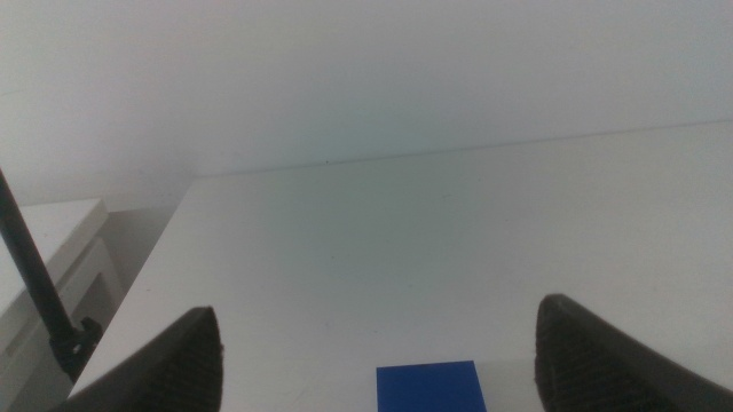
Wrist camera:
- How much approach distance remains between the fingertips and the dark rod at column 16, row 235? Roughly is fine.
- Measured along the approach axis, the fingertips are short of the dark rod at column 16, row 235 by 30 centimeters.
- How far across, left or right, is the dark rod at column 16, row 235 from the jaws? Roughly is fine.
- Measured left/right from the fingertips, the dark rod at column 16, row 235 sits 29 centimeters left.
